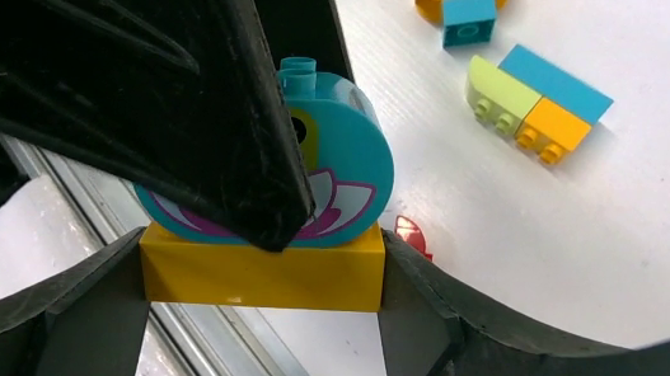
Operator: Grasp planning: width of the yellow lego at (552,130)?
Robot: The width of the yellow lego at (552,130) is 3 centimetres.
